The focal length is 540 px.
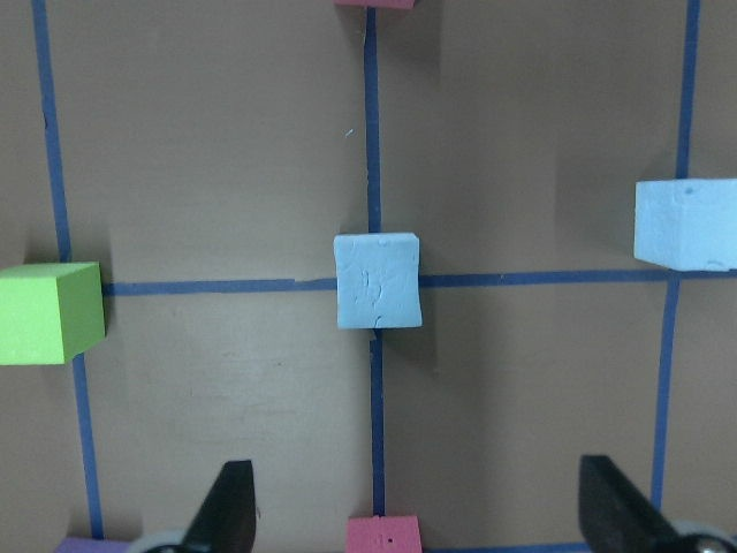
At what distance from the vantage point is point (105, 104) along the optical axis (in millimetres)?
392

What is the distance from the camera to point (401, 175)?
16.14 inches

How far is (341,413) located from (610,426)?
0.233m

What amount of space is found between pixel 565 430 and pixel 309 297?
0.814 feet

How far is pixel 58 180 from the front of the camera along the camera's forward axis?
0.404 meters

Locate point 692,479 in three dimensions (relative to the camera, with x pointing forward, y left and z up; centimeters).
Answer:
(48.0, -28.1, -18.3)

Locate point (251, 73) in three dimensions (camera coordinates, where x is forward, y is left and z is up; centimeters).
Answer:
(39.0, 9.1, 14.6)

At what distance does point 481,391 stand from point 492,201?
6.26 inches

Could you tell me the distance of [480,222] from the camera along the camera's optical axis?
0.420 metres

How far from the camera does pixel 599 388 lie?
456 millimetres

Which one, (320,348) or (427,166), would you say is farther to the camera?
(320,348)

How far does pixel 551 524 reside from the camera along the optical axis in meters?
0.485

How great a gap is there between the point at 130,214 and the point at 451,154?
24.9 cm

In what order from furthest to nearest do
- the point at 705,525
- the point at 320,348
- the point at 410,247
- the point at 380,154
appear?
the point at 705,525 → the point at 320,348 → the point at 380,154 → the point at 410,247

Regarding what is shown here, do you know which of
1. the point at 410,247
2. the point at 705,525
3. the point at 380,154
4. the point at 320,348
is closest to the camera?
the point at 410,247

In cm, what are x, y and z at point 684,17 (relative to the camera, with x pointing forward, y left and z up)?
(38.7, -22.1, 18.6)

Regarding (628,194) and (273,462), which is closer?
(628,194)

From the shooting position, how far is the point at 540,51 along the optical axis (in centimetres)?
39.1

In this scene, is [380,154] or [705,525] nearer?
[380,154]

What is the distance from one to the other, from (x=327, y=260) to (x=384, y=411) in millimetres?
138

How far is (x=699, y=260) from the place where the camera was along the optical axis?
0.372m

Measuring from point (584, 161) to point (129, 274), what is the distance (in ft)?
1.191

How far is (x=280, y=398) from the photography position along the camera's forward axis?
0.449m
